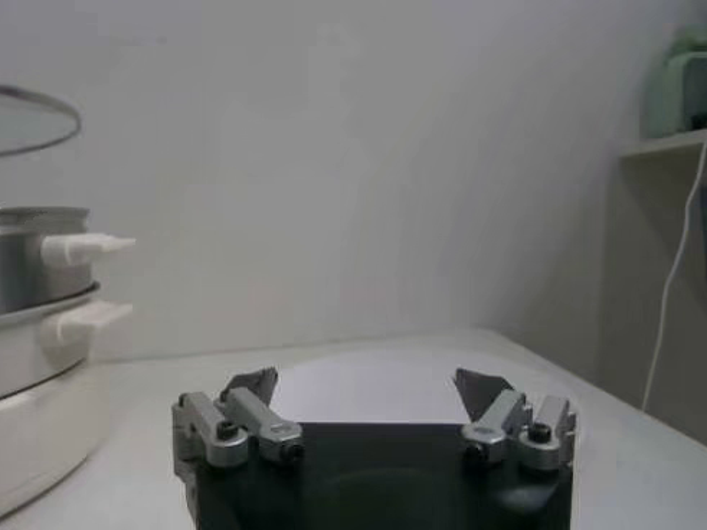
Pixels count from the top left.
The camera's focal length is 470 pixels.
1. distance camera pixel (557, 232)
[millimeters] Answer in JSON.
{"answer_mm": 805}
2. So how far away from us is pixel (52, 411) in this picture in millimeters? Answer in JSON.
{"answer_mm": 354}
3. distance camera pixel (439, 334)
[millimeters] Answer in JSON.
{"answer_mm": 769}
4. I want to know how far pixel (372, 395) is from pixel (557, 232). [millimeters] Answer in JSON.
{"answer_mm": 476}
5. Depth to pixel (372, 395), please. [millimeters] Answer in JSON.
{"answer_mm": 522}
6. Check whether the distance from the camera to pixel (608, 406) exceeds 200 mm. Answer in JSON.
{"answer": true}
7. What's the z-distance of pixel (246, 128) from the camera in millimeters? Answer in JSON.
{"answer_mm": 693}
